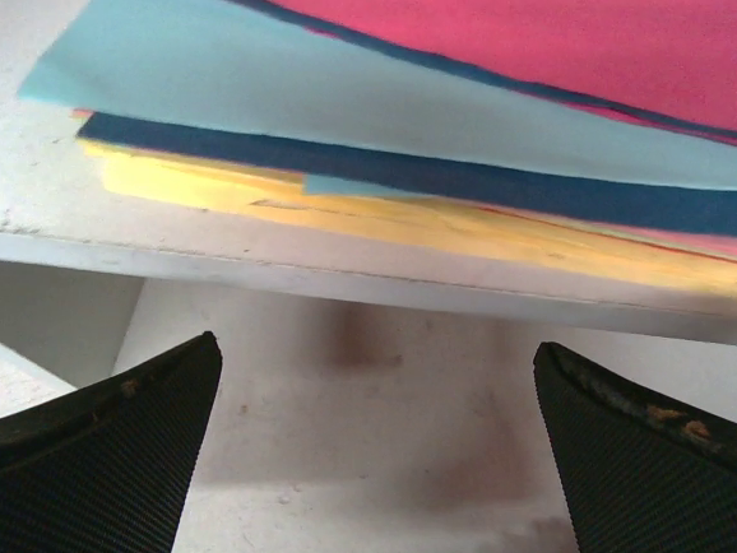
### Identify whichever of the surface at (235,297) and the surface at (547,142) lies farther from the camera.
the surface at (235,297)

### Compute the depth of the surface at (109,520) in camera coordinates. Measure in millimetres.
~91 millimeters

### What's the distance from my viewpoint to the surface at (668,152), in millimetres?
~91 millimeters

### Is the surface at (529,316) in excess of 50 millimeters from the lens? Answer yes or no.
yes

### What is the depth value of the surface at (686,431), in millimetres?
~80 millimeters

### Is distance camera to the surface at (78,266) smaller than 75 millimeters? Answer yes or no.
no

